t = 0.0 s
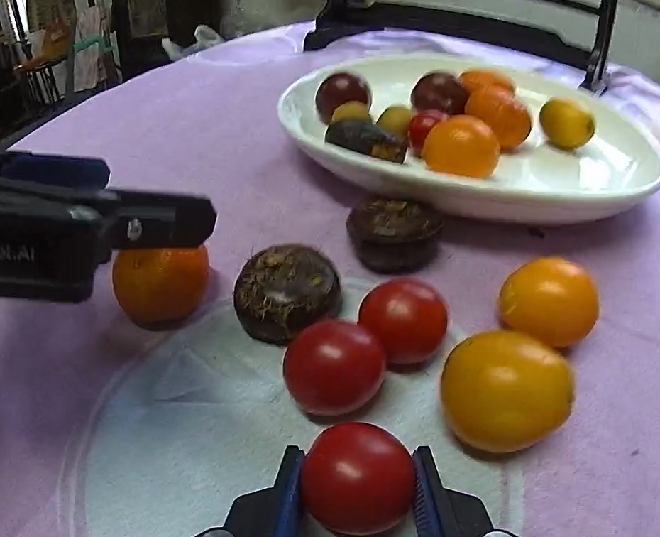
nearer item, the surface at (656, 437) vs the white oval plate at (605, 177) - The surface at (656, 437).
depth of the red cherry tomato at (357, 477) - 0.098m.
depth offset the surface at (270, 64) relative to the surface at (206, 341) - 0.281m.
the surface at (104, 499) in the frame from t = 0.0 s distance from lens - 0.117m.
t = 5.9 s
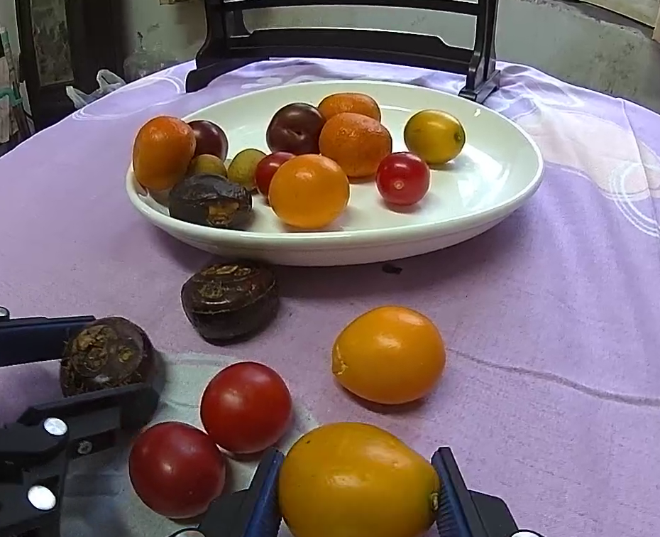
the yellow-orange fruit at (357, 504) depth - 0.088m.
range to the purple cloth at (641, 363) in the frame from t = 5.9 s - 0.155m.
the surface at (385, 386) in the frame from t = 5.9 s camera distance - 0.139m.
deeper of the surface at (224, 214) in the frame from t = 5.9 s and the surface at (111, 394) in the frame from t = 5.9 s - The surface at (224, 214) in the frame from t = 5.9 s.
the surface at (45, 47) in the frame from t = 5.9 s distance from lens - 1.304m.
